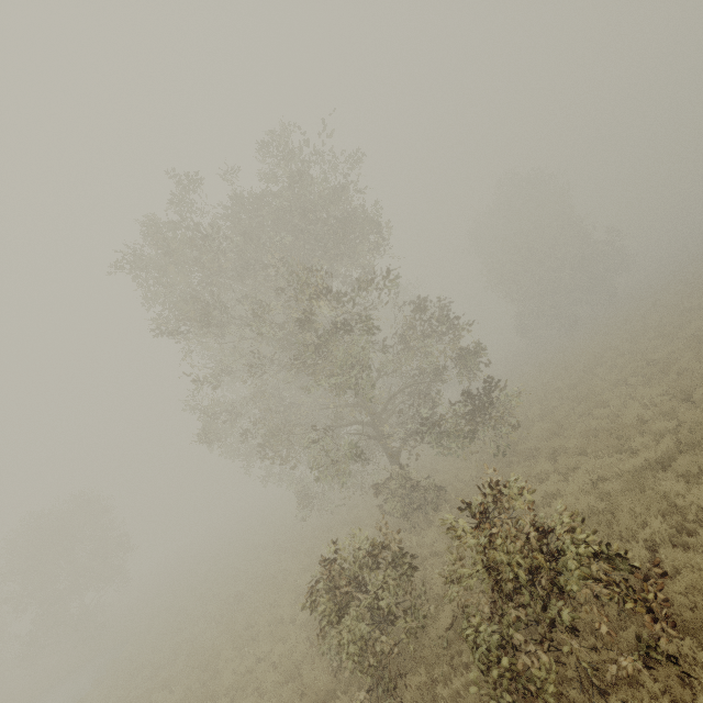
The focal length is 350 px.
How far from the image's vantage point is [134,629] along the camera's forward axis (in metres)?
24.1

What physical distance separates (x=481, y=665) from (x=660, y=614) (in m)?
2.65

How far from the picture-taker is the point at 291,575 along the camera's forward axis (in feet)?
52.2

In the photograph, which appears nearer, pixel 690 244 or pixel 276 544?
pixel 276 544

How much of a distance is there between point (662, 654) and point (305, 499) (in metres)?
16.9

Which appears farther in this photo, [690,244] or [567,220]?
[690,244]

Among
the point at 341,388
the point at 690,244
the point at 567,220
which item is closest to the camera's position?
the point at 341,388

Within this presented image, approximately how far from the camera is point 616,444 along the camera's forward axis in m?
10.8

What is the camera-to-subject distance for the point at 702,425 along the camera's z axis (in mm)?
8820

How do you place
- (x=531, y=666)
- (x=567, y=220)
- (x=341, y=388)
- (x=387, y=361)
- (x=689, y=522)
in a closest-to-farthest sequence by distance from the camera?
(x=531, y=666), (x=689, y=522), (x=341, y=388), (x=387, y=361), (x=567, y=220)

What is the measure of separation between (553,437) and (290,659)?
1212 centimetres

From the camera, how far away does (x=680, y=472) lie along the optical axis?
811 centimetres

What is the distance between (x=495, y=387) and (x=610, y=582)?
9049 millimetres

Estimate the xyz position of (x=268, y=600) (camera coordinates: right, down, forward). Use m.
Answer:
(-3.53, 10.59, 14.96)

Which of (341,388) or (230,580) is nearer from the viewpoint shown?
(341,388)

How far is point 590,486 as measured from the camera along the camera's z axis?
10.1 meters

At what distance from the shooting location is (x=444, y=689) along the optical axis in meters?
6.51

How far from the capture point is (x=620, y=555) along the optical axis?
4.78 metres

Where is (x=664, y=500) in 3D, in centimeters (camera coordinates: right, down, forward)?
(674, 321, 759)

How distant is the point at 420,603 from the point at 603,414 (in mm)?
10442

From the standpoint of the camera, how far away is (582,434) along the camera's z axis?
499 inches

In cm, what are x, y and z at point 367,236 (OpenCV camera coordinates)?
(73, -526, 1609)
